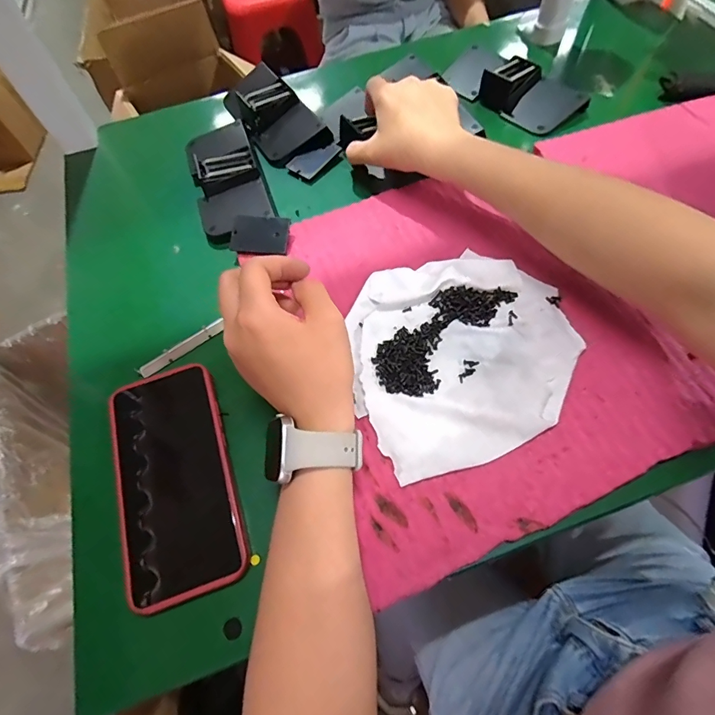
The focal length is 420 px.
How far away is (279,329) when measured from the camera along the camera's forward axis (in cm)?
24.3

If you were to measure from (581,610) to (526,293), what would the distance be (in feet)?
1.107

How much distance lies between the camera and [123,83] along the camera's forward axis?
3.111 ft

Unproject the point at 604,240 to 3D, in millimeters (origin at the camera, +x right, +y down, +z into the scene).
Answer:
(173, -82, 294)

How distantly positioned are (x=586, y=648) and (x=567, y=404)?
0.744 feet

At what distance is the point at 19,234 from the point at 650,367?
2016 millimetres

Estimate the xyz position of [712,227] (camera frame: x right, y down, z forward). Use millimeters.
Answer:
(225, -82, 265)

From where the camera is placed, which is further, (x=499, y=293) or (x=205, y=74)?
(x=205, y=74)

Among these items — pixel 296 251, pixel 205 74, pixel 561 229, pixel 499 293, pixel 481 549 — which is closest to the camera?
pixel 481 549

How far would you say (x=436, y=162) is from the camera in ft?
1.195

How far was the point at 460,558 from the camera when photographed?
0.273 metres

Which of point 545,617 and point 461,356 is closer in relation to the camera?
point 461,356

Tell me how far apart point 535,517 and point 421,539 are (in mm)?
77

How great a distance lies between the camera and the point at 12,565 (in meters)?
0.640

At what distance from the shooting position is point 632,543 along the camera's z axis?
1.543 ft

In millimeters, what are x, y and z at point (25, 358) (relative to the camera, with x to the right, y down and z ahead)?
(-673, 2, 848)

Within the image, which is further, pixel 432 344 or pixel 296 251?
pixel 296 251

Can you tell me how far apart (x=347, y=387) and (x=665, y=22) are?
26.89 inches

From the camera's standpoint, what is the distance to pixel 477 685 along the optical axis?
1.398 ft

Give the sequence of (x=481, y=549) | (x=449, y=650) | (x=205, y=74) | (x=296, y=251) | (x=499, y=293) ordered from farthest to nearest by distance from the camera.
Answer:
(x=205, y=74)
(x=449, y=650)
(x=296, y=251)
(x=499, y=293)
(x=481, y=549)

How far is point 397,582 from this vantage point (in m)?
0.267

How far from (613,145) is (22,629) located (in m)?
0.965

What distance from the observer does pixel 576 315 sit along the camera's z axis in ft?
1.133
